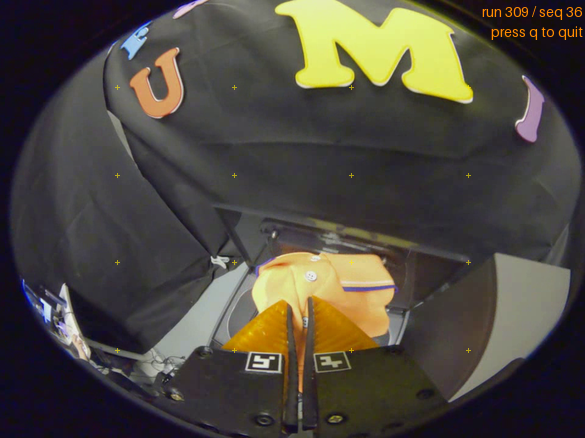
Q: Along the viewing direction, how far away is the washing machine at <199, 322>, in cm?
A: It's about 93.7 centimeters away.
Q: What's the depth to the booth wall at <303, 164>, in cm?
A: 53.7 centimeters or so.
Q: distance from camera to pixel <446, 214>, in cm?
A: Maybe 45.2 centimeters.
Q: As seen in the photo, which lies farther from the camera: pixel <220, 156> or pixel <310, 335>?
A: The more distant is pixel <220, 156>.
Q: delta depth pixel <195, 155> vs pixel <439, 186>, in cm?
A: Depth difference is 24.3 centimeters.
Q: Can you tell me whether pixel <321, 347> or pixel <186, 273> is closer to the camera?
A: I'd say pixel <321, 347>.
